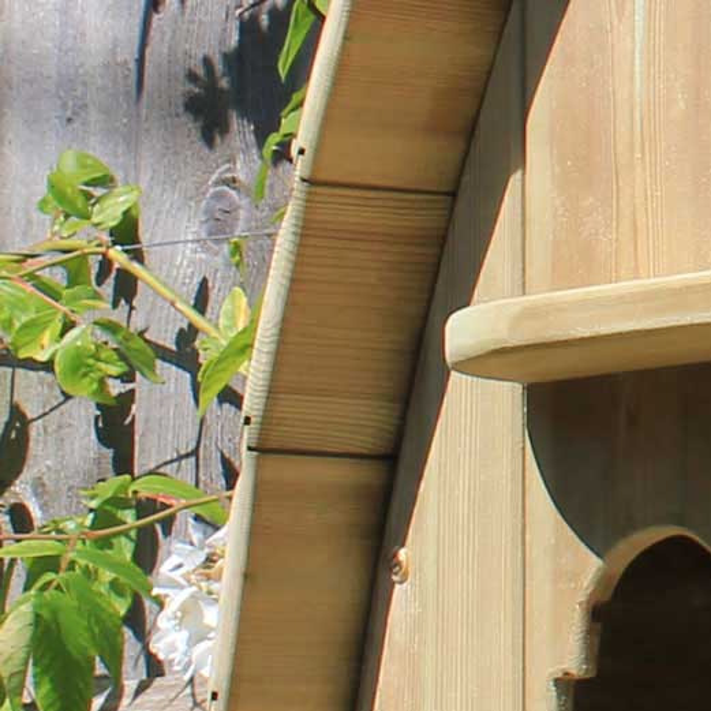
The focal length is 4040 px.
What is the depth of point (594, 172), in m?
1.216
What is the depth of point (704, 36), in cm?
120.2
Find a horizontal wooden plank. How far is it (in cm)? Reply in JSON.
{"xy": [299, 588], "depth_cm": 124.4}
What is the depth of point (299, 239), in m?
1.221
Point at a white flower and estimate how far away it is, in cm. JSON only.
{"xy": [189, 601], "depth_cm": 155.4}
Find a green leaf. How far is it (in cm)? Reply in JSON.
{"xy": [62, 666], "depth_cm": 152.8}
